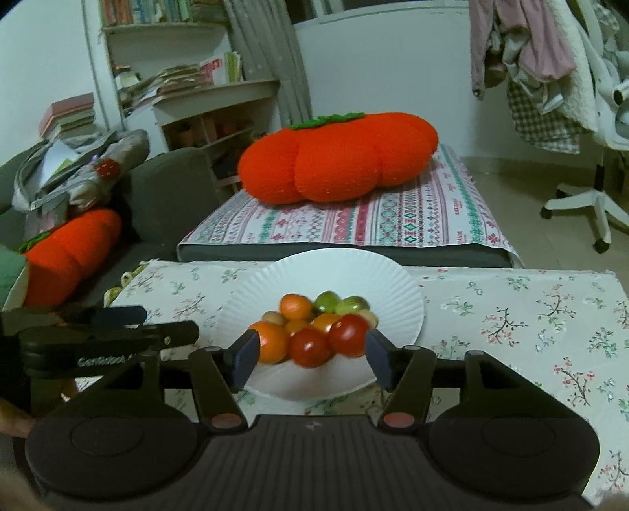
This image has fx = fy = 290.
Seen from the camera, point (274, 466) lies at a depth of 4.3 cm.
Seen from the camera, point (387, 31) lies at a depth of 125.6 cm.
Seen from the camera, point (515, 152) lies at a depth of 135.4 cm.
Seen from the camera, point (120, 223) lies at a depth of 55.0 cm.
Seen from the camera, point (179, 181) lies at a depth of 56.8 cm.
